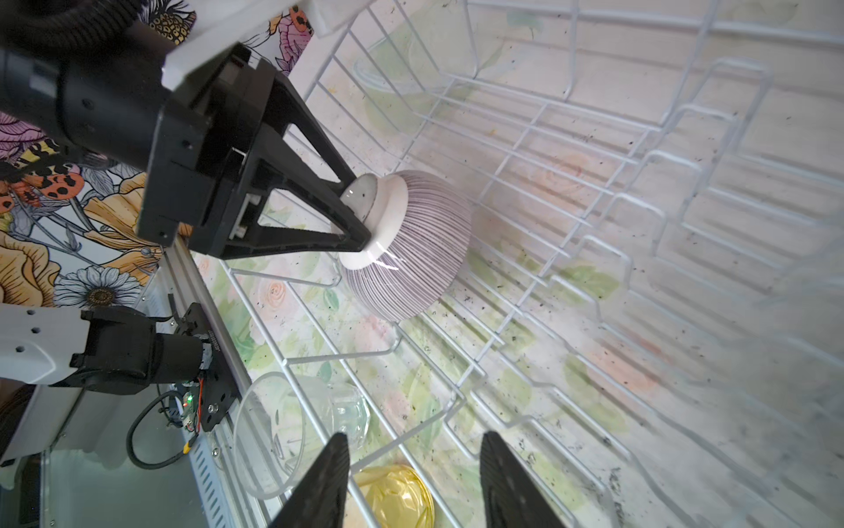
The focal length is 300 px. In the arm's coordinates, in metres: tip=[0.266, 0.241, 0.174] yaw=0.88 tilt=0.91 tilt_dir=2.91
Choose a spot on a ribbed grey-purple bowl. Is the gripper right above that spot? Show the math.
Ribbed grey-purple bowl: pixel (400, 284)
Where the gripper would land: (513, 411)
Gap right in the picture ≈ -0.046 m
Gap up in the picture ≈ 0.076 m
Picture right, in the arm's axes = (cos(yaw), sin(yaw)) = (cos(0.88), sin(0.88)) = (0.637, 0.771)
Picture up, in the arm's axes = (-sin(yaw), cos(yaw)) = (-0.771, 0.637)
Move = gap right × picture right + gap up × picture up = -0.046 × (0.637, 0.771) + 0.076 × (-0.771, 0.637) = (-0.088, 0.013) m
Goal = tip + move = (0.266, 0.241) + (-0.088, 0.013) = (0.178, 0.254) m
Length of the move = √((-0.088)² + 0.013²) = 0.089 m
Lined up (within 0.02 m)? 0.089 ≥ 0.02, so no
